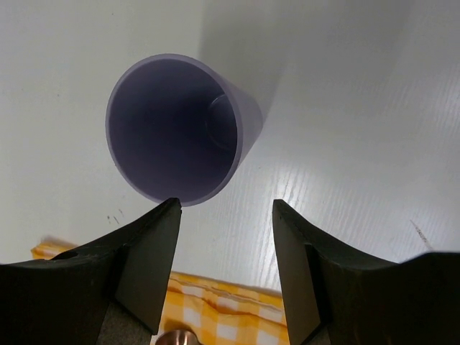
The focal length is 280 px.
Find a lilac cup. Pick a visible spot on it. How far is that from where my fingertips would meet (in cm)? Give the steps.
Where the fingertips would meet: at (225, 206), depth ≈ 14.9 cm
Lilac cup: at (175, 129), depth ≈ 23.9 cm
Forward = object depth − fingertip depth = 23.9 − 14.9 = 9.0 cm
Right of the fingertips ≈ -4.6 cm
Down from the fingertips ≈ -5.4 cm
Total distance = √(forward² + right² + down²) = √(9.0² + (-4.6)² + (-5.4)²) = 11.5 cm
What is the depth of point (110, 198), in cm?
34.3
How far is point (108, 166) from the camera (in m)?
0.334
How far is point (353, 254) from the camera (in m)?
0.079
